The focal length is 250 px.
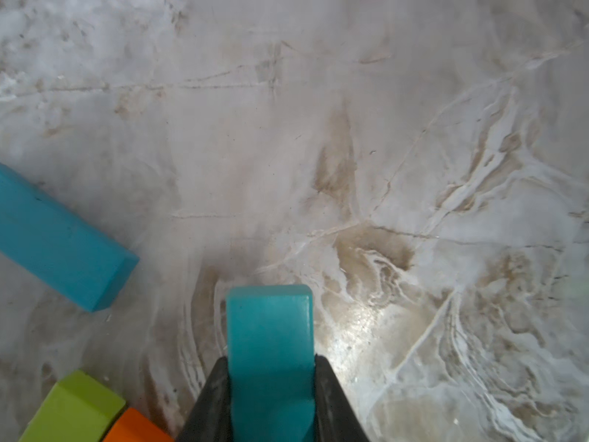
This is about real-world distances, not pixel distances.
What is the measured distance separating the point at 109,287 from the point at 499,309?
207 mm

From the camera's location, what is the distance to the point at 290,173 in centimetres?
14.1

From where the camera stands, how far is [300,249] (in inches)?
5.37

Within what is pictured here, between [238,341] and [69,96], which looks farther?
[69,96]

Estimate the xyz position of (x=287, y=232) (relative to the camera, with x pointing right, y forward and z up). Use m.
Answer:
(-0.005, 0.137, -0.006)

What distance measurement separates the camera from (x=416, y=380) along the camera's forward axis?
0.137 metres

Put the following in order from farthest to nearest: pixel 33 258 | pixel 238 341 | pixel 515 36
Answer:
pixel 515 36 → pixel 33 258 → pixel 238 341

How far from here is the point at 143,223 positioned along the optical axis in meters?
0.126

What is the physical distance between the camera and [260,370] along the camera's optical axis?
3.19 inches

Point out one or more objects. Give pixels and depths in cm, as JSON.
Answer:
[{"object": "loose teal block", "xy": [34, 229], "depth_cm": 10.5}, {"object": "green block", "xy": [73, 409], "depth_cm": 9.8}]

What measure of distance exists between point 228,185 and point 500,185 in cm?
16.0

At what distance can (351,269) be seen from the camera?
0.139 meters

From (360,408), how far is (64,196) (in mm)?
189

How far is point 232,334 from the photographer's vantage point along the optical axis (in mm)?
81

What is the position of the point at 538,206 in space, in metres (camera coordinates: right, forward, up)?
(0.143, 0.160, 0.008)

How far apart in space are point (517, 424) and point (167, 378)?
0.189 m

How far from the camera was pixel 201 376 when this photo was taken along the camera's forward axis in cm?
12.0

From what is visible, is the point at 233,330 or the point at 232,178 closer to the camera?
the point at 233,330
